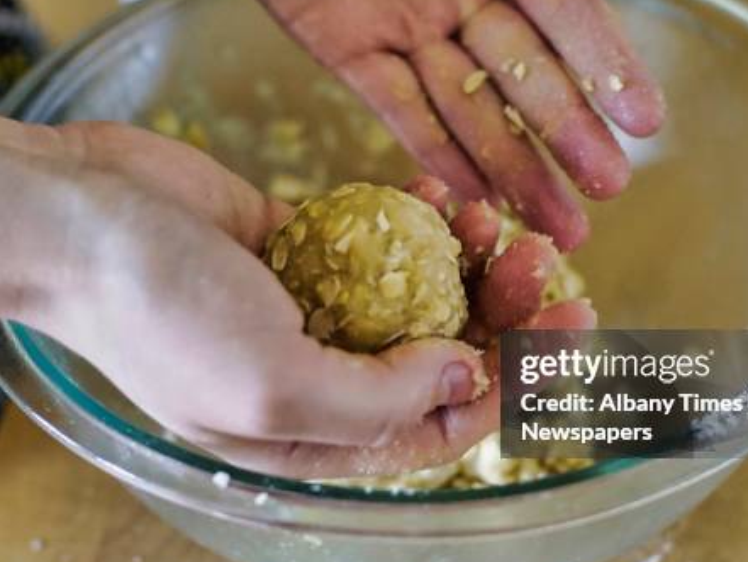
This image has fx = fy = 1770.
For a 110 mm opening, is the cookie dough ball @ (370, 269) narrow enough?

yes

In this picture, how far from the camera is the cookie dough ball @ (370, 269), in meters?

0.459 m

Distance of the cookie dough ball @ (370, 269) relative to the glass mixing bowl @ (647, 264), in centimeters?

15.5 cm

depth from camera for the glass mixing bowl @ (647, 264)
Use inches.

23.1 in

